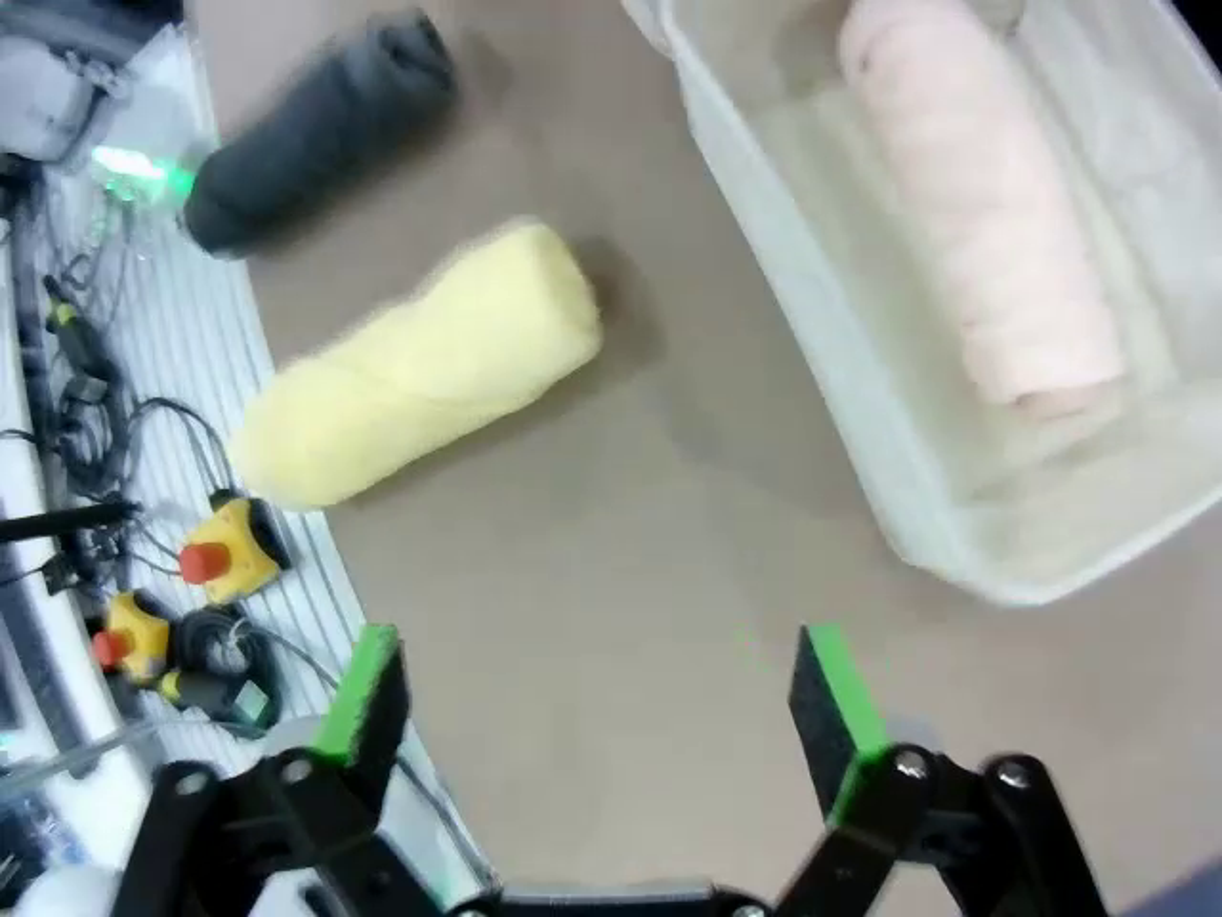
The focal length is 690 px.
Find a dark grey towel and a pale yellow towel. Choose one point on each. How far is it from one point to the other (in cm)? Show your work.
Dark grey towel: at (316, 134), depth ≈ 34.2 cm
Pale yellow towel: at (411, 392), depth ≈ 33.2 cm
Offset in the image plane ≈ 17.1 cm
Depth offset = 34.2 - 33.2 = 1.0 cm
Total distance = √(offset in the image plane² + depth offset²) = √(17.1² + 1.0²) = 17.1 cm
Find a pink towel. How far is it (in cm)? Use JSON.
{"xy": [984, 213], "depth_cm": 25.1}
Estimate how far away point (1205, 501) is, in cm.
18.6
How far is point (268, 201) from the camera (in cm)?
36.7
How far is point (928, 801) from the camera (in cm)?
8.5
